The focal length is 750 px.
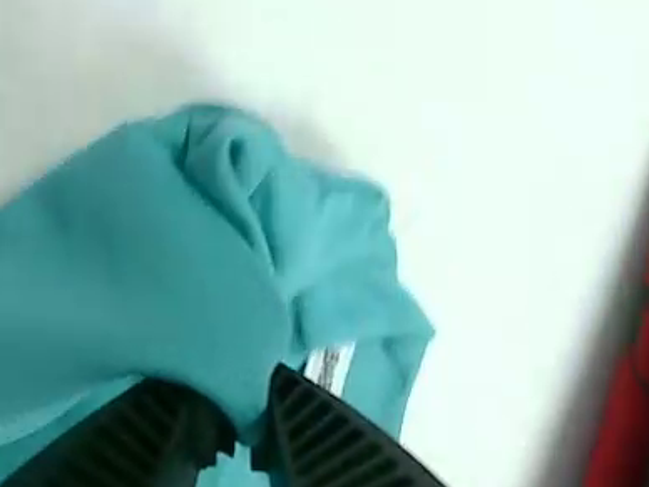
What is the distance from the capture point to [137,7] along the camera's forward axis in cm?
16.6

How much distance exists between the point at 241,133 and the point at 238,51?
0.030m

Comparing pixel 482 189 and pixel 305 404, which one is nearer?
pixel 305 404

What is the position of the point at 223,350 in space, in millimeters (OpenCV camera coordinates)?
(-18, 19, 132)

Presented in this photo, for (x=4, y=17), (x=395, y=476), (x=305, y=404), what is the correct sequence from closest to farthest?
(x=395, y=476)
(x=305, y=404)
(x=4, y=17)

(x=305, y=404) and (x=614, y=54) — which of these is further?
(x=614, y=54)

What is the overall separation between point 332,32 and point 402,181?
37mm

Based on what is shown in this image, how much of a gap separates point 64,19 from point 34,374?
0.256ft

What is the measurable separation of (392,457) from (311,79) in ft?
0.307

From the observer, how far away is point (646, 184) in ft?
0.592

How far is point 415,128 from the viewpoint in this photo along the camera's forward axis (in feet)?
0.571

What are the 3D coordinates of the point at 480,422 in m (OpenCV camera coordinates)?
(0.037, 0.042, 0.179)

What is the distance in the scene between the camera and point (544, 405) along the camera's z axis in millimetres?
181

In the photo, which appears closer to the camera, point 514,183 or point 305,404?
point 305,404

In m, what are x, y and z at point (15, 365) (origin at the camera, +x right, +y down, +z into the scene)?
(-0.058, 0.023, 0.138)

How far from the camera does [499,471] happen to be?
0.592ft

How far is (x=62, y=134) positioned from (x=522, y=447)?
128 mm

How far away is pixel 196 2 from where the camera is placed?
0.548 ft

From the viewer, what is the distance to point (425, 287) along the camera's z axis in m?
0.176

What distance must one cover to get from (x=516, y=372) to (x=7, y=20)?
14.0 cm

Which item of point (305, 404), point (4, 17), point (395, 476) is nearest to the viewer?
point (395, 476)

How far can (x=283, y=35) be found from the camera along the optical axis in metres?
0.170

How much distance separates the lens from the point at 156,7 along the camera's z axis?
166 millimetres
